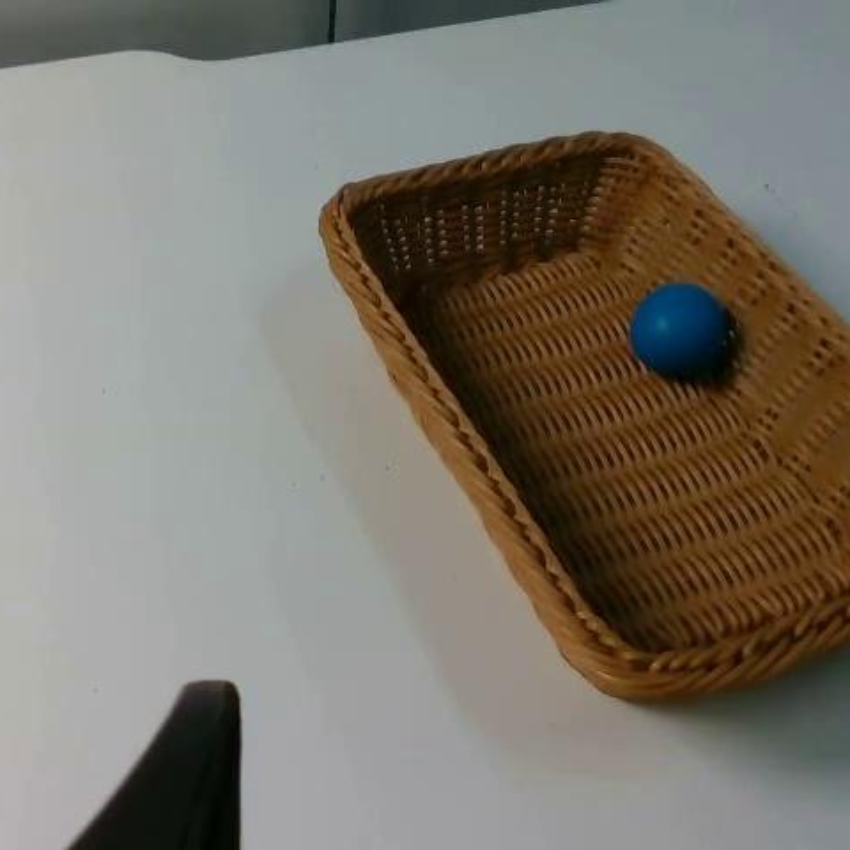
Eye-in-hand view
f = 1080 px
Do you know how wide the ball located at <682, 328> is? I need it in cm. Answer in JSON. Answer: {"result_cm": 4.9}
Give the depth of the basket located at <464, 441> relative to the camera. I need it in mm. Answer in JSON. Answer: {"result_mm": 434}
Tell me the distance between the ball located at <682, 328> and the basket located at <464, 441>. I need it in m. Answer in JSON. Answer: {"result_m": 0.141}
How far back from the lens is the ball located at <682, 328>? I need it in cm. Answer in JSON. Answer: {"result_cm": 50.4}
